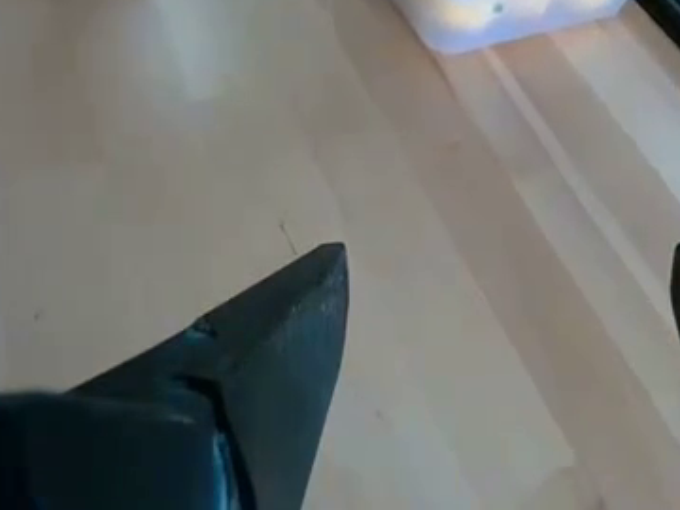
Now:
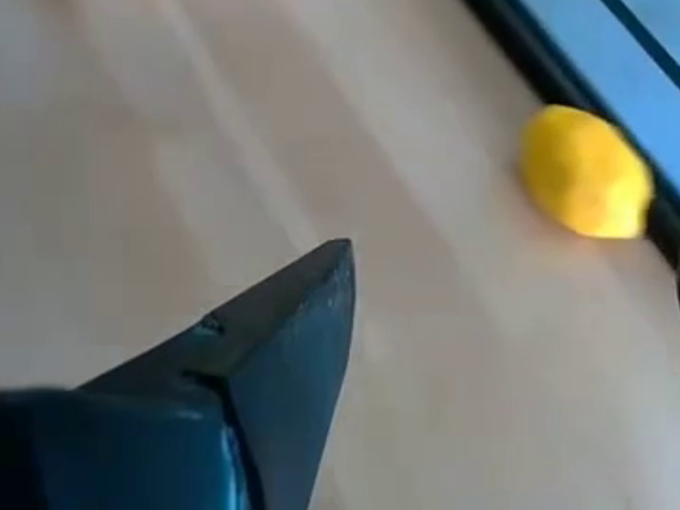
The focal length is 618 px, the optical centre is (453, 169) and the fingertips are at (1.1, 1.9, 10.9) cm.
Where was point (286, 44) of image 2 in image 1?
[593, 114]
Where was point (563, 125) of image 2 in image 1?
out of view
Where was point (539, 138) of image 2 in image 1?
out of view
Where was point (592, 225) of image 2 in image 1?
out of view
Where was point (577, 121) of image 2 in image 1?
out of view
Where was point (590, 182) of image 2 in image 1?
out of view
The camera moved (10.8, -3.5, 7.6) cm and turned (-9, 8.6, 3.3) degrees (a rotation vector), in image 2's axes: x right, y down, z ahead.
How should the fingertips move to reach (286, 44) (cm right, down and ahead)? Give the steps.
In image 1: (593, 114)
Lens distortion: small
With the camera's turn undone = (593, 114) rotated by (9, -8.6, -3.3) degrees = (494, 11)
Parallax in x = 494 - 286 = 208 px
Pixels from centre = 494 - 453 = 41 px
Depth = (focal length * move right - pixels from centre * move ahead) / parallax = (618 * 10.8 - 41 * 7.6) / 208 = (6674.4 - 311.6) / 208 = 6362.8 / 208 = 30.6 cm
Right of the camera = (x - centre x) * depth / focal length = (286 - 453) * 30.6 / 618 = -8.3 cm
Down from the camera = (y - centre y) * depth / focal length = (44 - 169) * 30.6 / 618 = -6.2 cm
From the fingertips = (right, down, depth) - fingertips = (-8.3, -6.2, 30.6) - (1.1, 1.9, 10.9) = (-9.4, -8.1, 19.7) cm
Is that point where the fingertips would close? no
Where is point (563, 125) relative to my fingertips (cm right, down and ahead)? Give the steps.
In image 1: out of view, so can't triangulate
Depth by eye ≈ 28.7 cm
Right of the camera = (x - centre x) * depth / focal length = (563 - 453) * 28.7 / 618 = 5.1 cm
Down from the camera = (y - centre y) * depth / focal length = (125 - 169) * 28.7 / 618 = -2.0 cm
From the fingertips = (right, down, depth) - fingertips = (5.1, -2.0, 28.7) - (1.1, 1.9, 10.9) = (4.0, -3.9, 17.8) cm
Is that point where the fingertips would close? no
